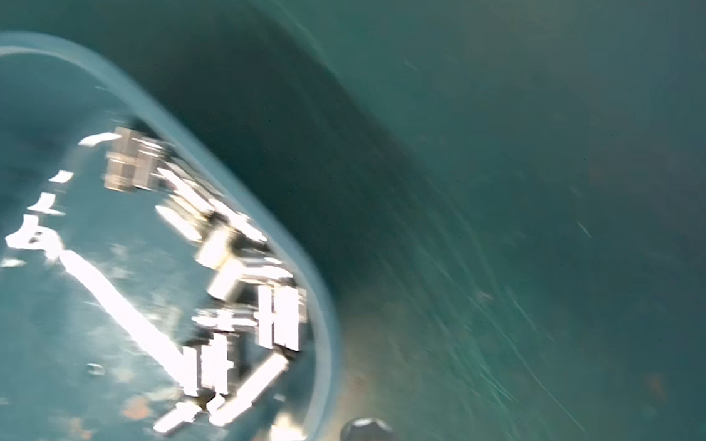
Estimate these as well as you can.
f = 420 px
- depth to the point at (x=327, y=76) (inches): 7.5
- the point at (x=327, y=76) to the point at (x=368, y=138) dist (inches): 1.2
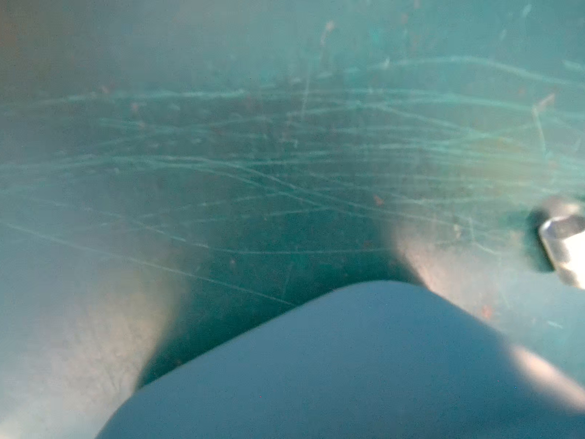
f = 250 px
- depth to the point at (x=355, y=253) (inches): 3.3
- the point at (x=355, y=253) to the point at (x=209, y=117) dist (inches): 2.4
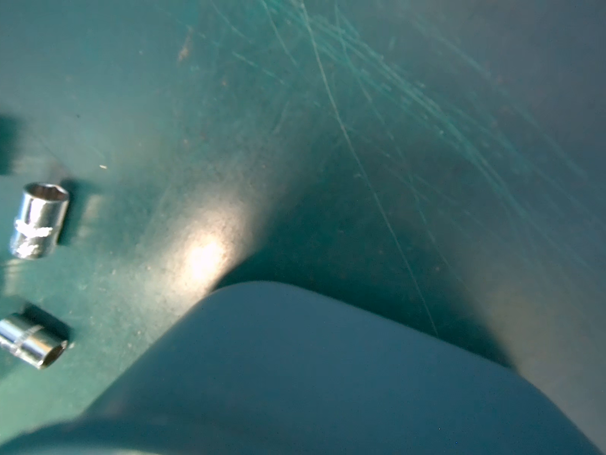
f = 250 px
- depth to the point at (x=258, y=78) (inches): 3.1
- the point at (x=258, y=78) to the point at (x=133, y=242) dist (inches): 2.8
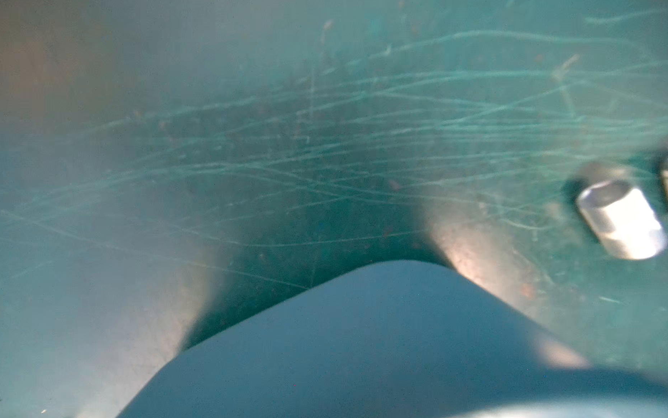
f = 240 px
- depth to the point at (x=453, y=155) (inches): 3.1
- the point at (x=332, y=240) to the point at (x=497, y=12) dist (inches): 3.0
